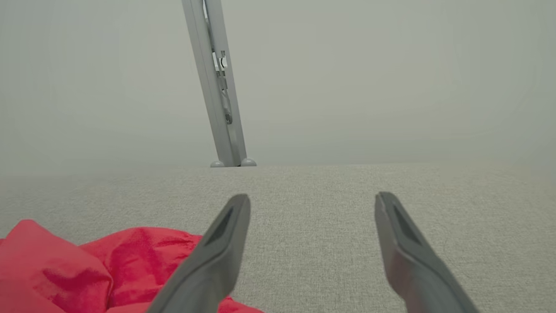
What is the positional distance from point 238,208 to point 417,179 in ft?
1.249

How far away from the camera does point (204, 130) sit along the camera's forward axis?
0.771m

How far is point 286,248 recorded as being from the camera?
31.1 cm

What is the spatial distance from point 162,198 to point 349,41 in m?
0.470

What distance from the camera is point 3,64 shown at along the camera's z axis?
2.470 feet

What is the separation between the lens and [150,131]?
0.790 m

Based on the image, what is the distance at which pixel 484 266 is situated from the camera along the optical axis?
26.7 centimetres

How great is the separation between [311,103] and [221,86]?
21.0 cm

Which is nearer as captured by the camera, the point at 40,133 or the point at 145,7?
the point at 145,7

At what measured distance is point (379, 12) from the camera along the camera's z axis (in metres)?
0.600

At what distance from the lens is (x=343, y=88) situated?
26.90 inches

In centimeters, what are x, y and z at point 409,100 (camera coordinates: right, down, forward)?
(29.3, -12.4, 67.0)

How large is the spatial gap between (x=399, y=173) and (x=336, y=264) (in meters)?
0.210

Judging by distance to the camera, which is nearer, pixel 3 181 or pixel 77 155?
pixel 3 181

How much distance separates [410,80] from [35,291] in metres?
0.673

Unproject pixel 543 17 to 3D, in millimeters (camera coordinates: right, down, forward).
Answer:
(521, -275, 549)

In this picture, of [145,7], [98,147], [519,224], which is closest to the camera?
[519,224]

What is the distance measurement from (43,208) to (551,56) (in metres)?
0.928

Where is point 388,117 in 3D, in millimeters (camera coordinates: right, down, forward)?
(253, -88, 696)

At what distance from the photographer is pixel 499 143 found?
2.221 feet

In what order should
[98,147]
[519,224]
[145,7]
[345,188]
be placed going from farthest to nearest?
[98,147] > [145,7] > [345,188] > [519,224]

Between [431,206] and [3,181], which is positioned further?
[3,181]

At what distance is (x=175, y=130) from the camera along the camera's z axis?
2.564 feet
